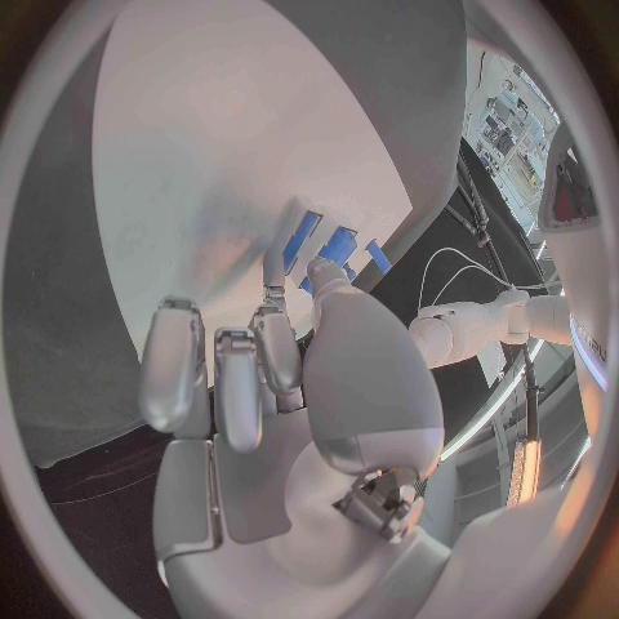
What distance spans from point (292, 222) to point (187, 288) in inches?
3.19

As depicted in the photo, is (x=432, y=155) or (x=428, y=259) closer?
(x=432, y=155)

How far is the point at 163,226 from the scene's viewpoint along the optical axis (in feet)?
0.21

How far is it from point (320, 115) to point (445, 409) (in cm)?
126.2

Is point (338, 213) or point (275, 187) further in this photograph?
point (338, 213)

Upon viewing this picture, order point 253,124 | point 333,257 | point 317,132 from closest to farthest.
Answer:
1. point 253,124
2. point 317,132
3. point 333,257

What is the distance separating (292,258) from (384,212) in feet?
0.53

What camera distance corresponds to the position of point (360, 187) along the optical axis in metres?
0.14

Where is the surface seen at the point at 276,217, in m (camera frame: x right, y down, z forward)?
(-0.019, -0.049, 0.112)

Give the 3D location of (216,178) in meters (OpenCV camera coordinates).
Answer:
(-0.041, -0.049, 0.067)

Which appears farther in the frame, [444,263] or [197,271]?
[444,263]

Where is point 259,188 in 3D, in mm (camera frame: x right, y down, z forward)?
(-25, -54, 87)

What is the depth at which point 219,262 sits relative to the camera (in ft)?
0.36

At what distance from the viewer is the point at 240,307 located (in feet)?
0.55

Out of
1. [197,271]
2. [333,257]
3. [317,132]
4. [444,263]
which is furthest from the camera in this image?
[444,263]

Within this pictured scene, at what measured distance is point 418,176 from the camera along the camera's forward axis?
19.2cm

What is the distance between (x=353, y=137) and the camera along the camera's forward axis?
0.09 meters

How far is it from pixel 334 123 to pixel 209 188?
76 millimetres

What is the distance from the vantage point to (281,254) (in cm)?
13.2

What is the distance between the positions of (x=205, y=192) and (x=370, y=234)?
0.738ft

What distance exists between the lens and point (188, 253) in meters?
0.09

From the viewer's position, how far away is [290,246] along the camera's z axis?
12.7 cm

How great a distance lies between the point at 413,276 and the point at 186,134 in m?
0.80
